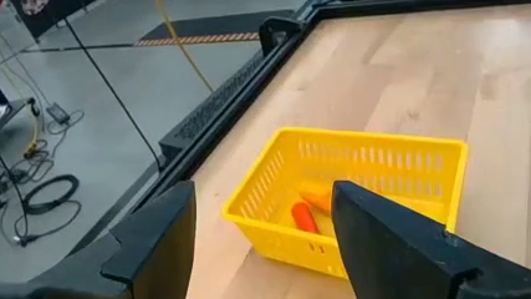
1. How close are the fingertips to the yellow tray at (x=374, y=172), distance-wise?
0.248 metres
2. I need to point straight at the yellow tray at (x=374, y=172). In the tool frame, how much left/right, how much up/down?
right: 0.110 metres, then down: 0.086 metres
